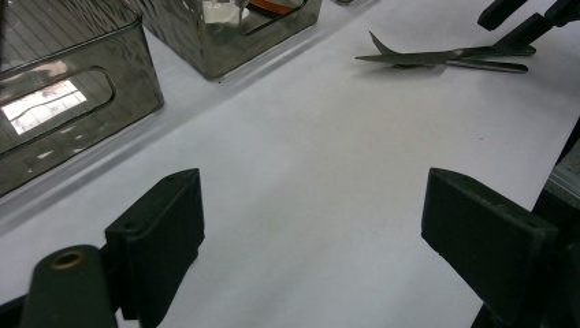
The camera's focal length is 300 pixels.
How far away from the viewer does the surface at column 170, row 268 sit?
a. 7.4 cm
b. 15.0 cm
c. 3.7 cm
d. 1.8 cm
a. 7.4 cm
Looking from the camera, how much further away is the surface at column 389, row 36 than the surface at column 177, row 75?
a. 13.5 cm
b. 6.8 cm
b. 6.8 cm
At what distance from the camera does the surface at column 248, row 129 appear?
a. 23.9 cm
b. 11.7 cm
a. 23.9 cm
